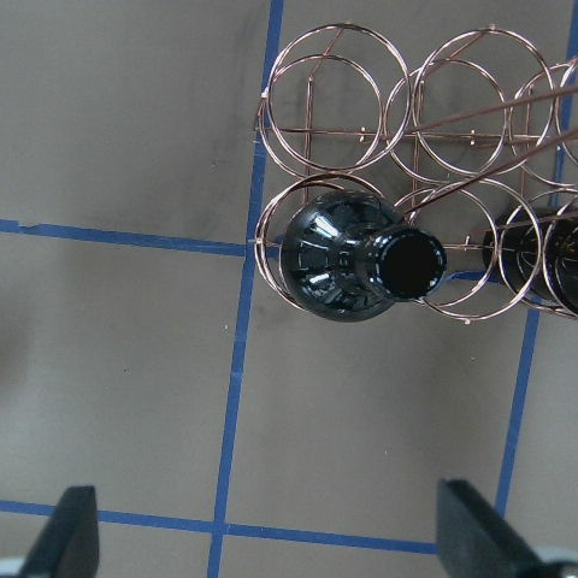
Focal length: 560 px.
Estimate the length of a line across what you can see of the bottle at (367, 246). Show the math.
Real size ~ 6.7 cm
Endpoints: (318, 314), (395, 210)
Size in the image = sqrt((395 - 318)**2 + (314 - 210)**2) = 129 px
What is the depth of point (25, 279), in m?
0.456
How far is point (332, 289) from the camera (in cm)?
28.2
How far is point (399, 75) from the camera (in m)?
0.440
